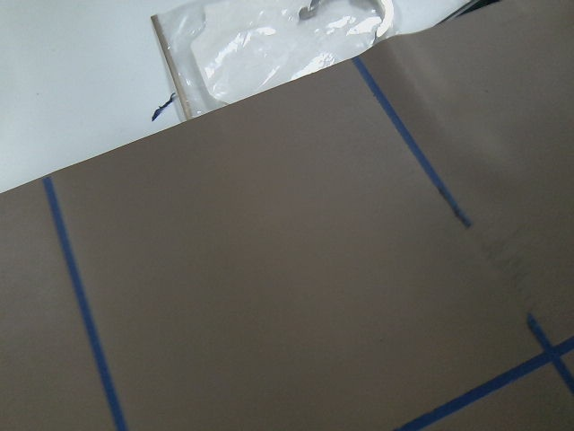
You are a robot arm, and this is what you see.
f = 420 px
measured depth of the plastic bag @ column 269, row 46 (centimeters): 67
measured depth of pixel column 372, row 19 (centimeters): 69
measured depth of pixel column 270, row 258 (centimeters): 44
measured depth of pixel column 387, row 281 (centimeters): 43
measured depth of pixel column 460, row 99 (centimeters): 51
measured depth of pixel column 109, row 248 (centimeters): 45
